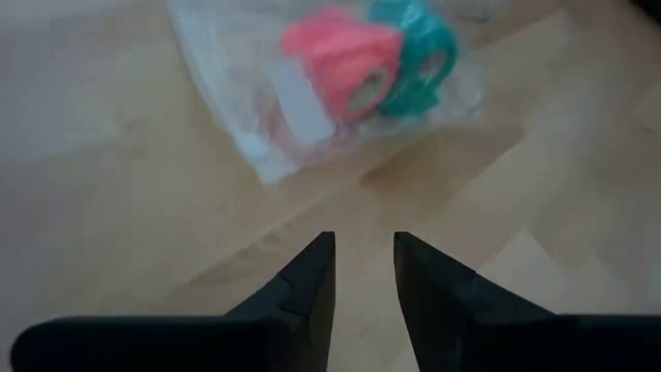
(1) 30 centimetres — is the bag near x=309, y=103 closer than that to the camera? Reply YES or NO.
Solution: YES
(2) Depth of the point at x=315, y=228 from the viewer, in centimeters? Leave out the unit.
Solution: 17.5
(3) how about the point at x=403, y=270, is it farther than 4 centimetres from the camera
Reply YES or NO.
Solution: YES
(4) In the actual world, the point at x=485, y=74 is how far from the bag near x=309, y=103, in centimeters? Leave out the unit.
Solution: 19.4
